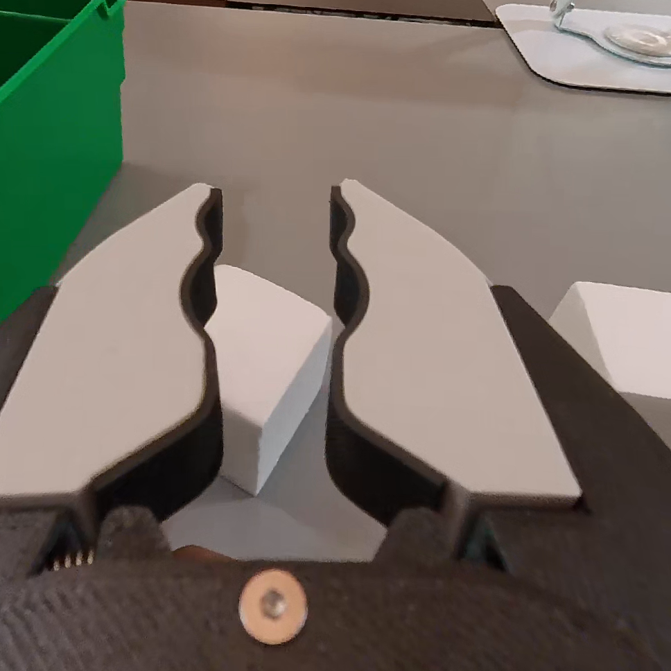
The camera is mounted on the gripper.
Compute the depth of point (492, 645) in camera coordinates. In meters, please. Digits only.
0.055
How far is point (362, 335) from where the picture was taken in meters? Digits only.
0.086
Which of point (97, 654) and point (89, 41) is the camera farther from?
point (89, 41)
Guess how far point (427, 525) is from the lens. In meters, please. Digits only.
0.066
